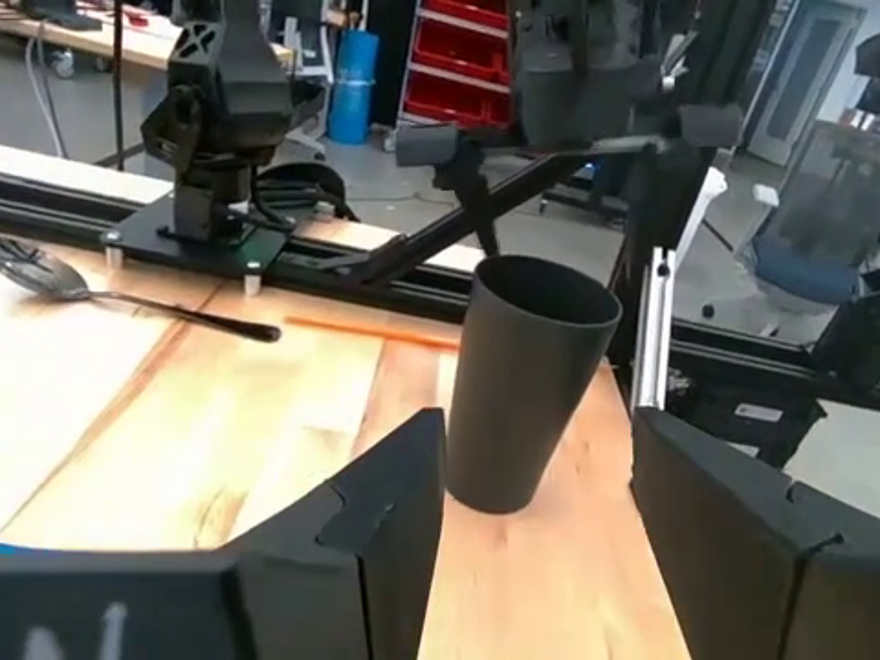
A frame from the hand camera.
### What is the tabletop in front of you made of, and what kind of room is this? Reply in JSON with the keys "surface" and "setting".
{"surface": "light wood", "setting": "robotics lab or workshop"}

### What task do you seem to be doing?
I seem to be reaching my open gripper towards a dark cup to grasp it.

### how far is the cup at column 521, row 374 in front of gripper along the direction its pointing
I'd say 164 millimetres.

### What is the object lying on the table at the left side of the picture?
A spoon with a dark handle

